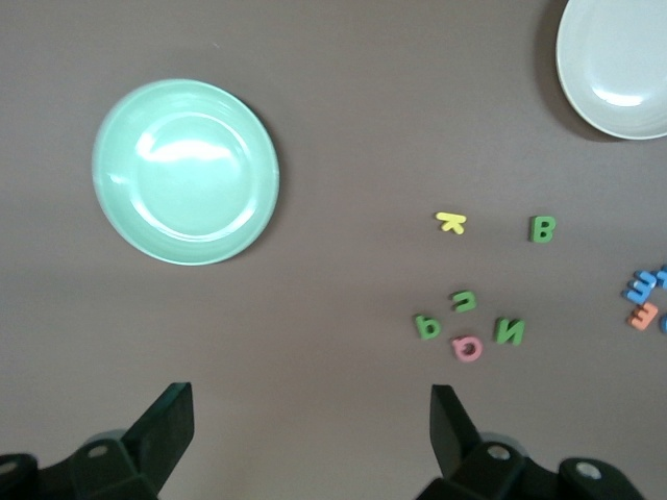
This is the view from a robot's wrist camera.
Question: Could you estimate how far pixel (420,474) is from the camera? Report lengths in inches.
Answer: Looking through the camera, pixel (420,474) is about 21.2 in away.

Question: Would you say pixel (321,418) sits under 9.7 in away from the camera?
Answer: No

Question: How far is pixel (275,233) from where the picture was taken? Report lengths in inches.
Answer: Pixel (275,233) is at a depth of 18.8 in.

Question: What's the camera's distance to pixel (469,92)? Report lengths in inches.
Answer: The range from the camera to pixel (469,92) is 17.8 in.

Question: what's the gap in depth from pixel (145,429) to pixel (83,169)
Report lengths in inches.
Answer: The extra depth of pixel (83,169) over pixel (145,429) is 13.5 in.

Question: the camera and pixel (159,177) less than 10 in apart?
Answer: No

